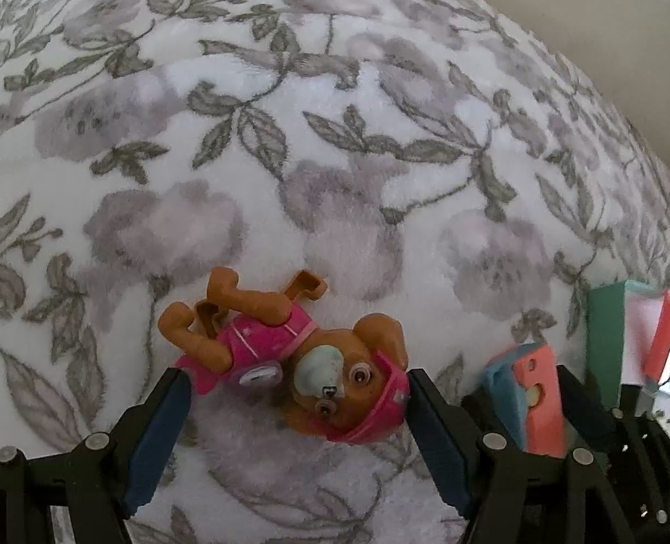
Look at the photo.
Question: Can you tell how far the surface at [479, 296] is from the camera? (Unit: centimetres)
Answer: ~14.9 centimetres.

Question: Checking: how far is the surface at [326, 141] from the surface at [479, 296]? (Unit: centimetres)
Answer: ~10.0 centimetres.

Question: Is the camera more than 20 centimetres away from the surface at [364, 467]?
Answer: No.

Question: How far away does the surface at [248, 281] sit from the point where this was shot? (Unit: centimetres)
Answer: ~12.4 centimetres.

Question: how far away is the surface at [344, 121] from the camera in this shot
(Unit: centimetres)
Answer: ~15.1 centimetres.

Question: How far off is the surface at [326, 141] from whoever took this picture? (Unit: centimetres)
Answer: ~14.6 centimetres.

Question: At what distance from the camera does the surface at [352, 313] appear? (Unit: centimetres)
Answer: ~13.1 centimetres.

